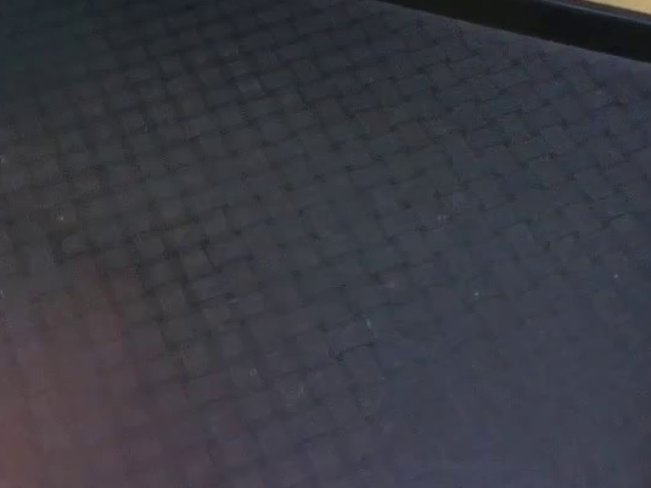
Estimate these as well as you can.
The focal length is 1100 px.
- Is point x=240, y=295 less than 40cm from the camera? Reply YES or NO.
= YES
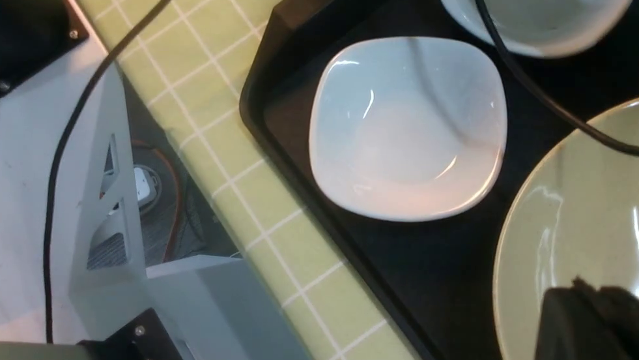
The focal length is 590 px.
- Is point x=14, y=358 less than 40cm from the camera? Reply YES or NO.
= YES
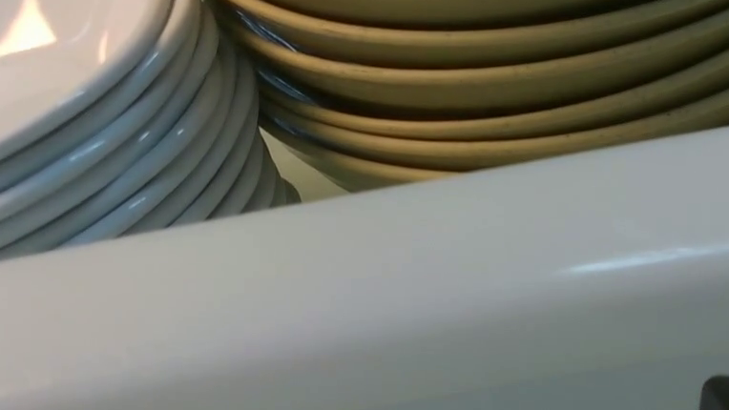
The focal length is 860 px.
- Is point x=374, y=108 less than 17cm from the camera? Reply YES or NO.
= NO
